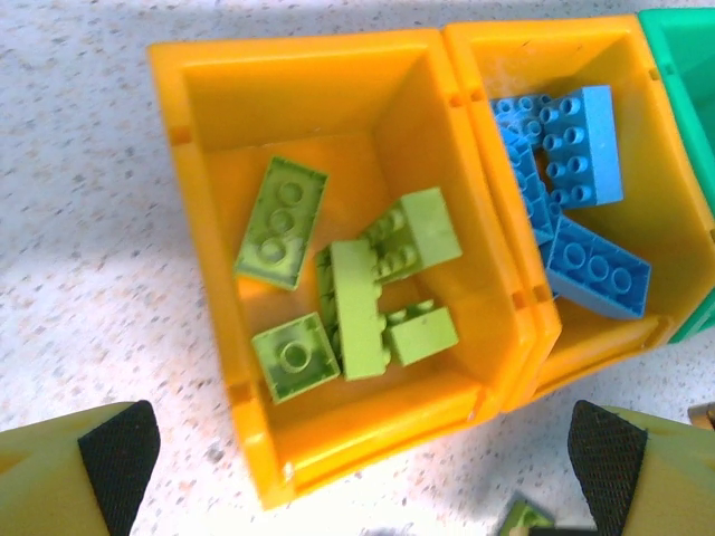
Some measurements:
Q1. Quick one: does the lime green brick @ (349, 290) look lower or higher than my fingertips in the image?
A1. Higher.

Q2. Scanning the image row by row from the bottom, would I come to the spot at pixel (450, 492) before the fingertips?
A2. Yes.

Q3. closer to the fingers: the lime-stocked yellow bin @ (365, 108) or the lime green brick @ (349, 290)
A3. The lime green brick.

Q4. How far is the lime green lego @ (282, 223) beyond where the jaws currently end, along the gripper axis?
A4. 13.8 cm.

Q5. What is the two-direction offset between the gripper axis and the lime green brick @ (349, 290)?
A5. Left 0.7 cm, then down 2.8 cm.

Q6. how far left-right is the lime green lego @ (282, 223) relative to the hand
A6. Left 4.2 cm.

